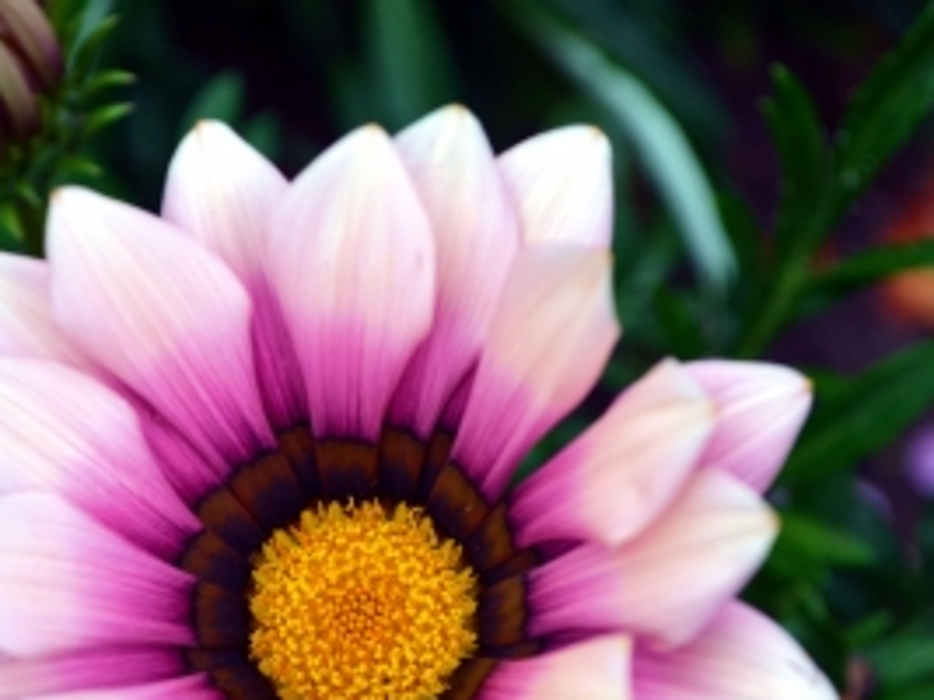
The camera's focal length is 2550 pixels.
<question>How far away from the viewer does the flower disc floret sit?</question>
<answer>Estimated at 0.225 metres.</answer>
<question>How far from the camera would you say the pink and white petal at column 460, row 257 is?</question>
<answer>Around 0.207 metres.</answer>
<question>How distant is the pink and white petal at column 460, row 257 from the flower disc floret at column 362, row 614?</question>
<answer>It comes to 0.035 metres.</answer>
